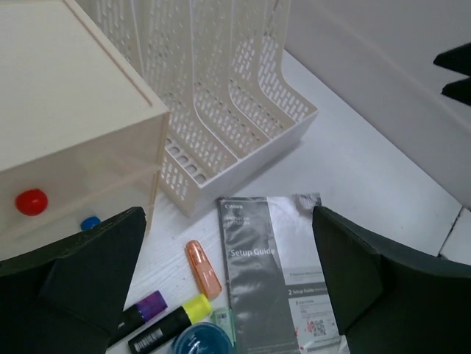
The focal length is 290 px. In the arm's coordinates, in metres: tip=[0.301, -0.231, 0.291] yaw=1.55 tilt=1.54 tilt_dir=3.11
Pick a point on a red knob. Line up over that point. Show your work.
Red knob: pixel (32, 202)
Going straight down, the gripper lands at: (170, 320)
Offset right in the picture ~ -0.119 m
Offset up in the picture ~ 0.030 m
Picture right, in the arm's axes = (cos(yaw), sin(yaw)) = (cos(1.55), sin(1.55)) = (0.021, 1.000)
Picture up, in the arm's axes = (-sin(yaw), cos(yaw)) = (-1.000, 0.021)
Move = offset right * picture right + offset up * picture up = -0.119 * (0.021, 1.000) + 0.030 * (-1.000, 0.021) = (-0.032, -0.118) m
New position = tip + move = (0.301, -0.231) + (-0.032, -0.118) = (0.269, -0.349) m
Distance to move = sqrt((-0.032)**2 + (-0.118)**2) = 0.122 m
Lined up already (within 0.02 m)? 0.122 >= 0.02, so no
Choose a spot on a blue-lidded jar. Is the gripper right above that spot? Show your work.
Blue-lidded jar: pixel (203, 338)
Going straight down, the gripper lands at: (170, 320)
Offset right in the picture ~ 0.033 m
Offset up in the picture ~ -0.027 m
Picture right, in the arm's axes = (cos(yaw), sin(yaw)) = (cos(1.55), sin(1.55)) = (0.021, 1.000)
Picture up, in the arm's axes = (-sin(yaw), cos(yaw)) = (-1.000, 0.021)
Move = offset right * picture right + offset up * picture up = 0.033 * (0.021, 1.000) + (-0.027) * (-1.000, 0.021) = (0.028, 0.032) m
New position = tip + move = (0.301, -0.231) + (0.028, 0.032) = (0.329, -0.199) m
Distance to move = sqrt(0.028**2 + 0.032**2) = 0.043 m
Lined up (within 0.02 m)? 0.043 >= 0.02, so no
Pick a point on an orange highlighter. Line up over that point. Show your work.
Orange highlighter: pixel (210, 287)
Going straight down, the gripper lands at: (170, 320)
Offset right in the picture ~ 0.048 m
Offset up in the picture ~ 0.044 m
Picture right, in the arm's axes = (cos(yaw), sin(yaw)) = (cos(1.55), sin(1.55)) = (0.021, 1.000)
Picture up, in the arm's axes = (-sin(yaw), cos(yaw)) = (-1.000, 0.021)
Move = offset right * picture right + offset up * picture up = 0.048 * (0.021, 1.000) + 0.044 * (-1.000, 0.021) = (-0.043, 0.049) m
New position = tip + move = (0.301, -0.231) + (-0.043, 0.049) = (0.258, -0.182) m
Distance to move = sqrt((-0.043)**2 + 0.049**2) = 0.065 m
Lined up already (within 0.02 m)? 0.065 >= 0.02, so no
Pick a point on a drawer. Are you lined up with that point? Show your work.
Drawer: pixel (136, 193)
Going straight down, the gripper lands at: (170, 320)
Offset right in the picture ~ -0.061 m
Offset up in the picture ~ 0.096 m
Picture right, in the arm's axes = (cos(yaw), sin(yaw)) = (cos(1.55), sin(1.55)) = (0.021, 1.000)
Picture up, in the arm's axes = (-sin(yaw), cos(yaw)) = (-1.000, 0.021)
Move = offset right * picture right + offset up * picture up = -0.061 * (0.021, 1.000) + 0.096 * (-1.000, 0.021) = (-0.097, -0.059) m
New position = tip + move = (0.301, -0.231) + (-0.097, -0.059) = (0.204, -0.290) m
Distance to move = sqrt((-0.097)**2 + (-0.059)**2) = 0.114 m
Lined up (within 0.02 m)? 0.114 >= 0.02, so no
